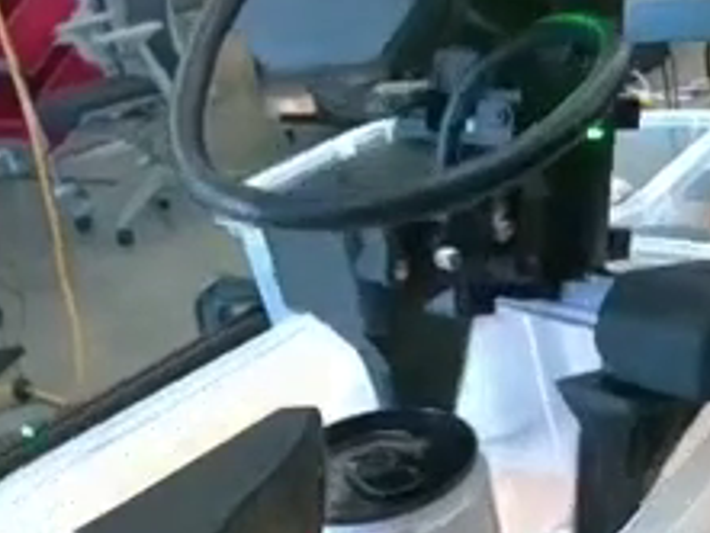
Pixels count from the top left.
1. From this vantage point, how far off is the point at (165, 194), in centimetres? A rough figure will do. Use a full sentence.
The point at (165, 194) sits 459cm from the camera.
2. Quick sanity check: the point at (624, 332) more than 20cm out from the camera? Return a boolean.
true
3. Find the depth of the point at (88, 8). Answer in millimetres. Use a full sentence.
From where the picture was taken, the point at (88, 8) is about 4297mm away.
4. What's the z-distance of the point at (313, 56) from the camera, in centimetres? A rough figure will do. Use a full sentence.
The point at (313, 56) appears at a camera distance of 25cm.
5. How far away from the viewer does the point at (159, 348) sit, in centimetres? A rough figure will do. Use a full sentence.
The point at (159, 348) lies at roughly 320cm from the camera.
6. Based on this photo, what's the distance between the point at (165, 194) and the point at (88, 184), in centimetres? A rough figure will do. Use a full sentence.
The straight-line distance between the point at (165, 194) and the point at (88, 184) is 34cm.
